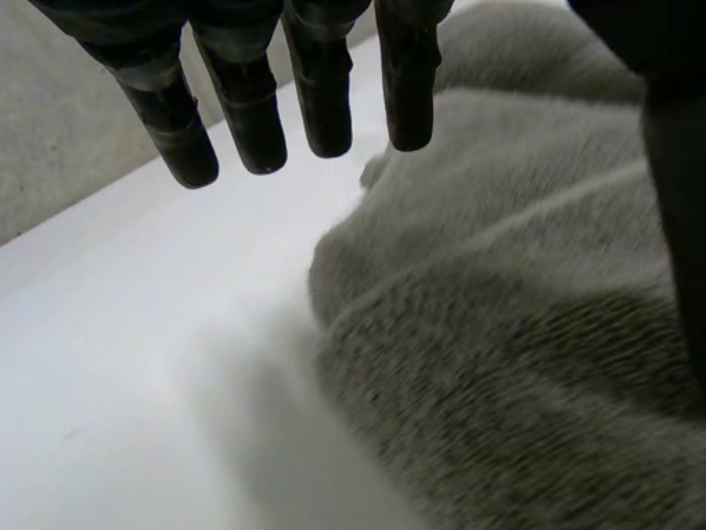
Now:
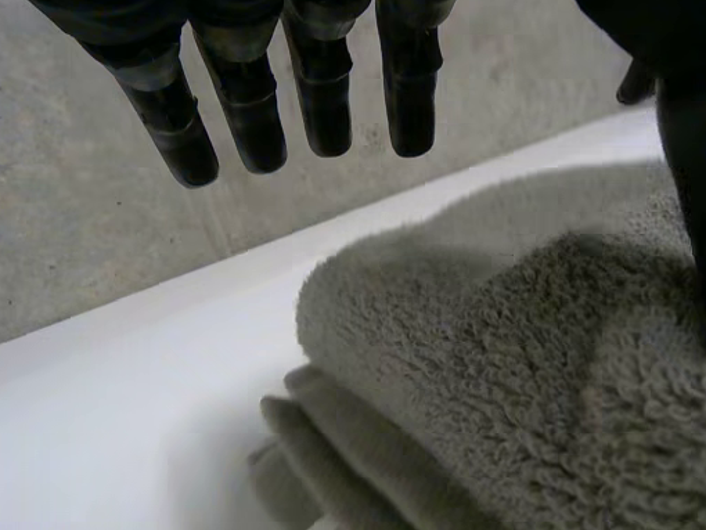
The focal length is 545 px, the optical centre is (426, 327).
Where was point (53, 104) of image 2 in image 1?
out of view
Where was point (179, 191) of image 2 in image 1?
[41, 63]
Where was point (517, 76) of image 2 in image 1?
out of view
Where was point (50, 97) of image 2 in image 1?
out of view
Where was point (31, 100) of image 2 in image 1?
out of view
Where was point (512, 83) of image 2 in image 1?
out of view
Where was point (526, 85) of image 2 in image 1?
out of view
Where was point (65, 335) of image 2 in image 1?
out of view
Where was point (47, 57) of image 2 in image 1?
out of view
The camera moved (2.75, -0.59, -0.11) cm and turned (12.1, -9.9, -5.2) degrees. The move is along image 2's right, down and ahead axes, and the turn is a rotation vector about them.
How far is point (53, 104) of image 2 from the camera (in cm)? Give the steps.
Match in image 1: out of view, so can't triangulate
Estimated depth ≈ 50.2 cm
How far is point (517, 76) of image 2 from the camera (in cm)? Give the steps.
Match in image 1: out of view, so can't triangulate
Estimated depth ≈ 72.3 cm
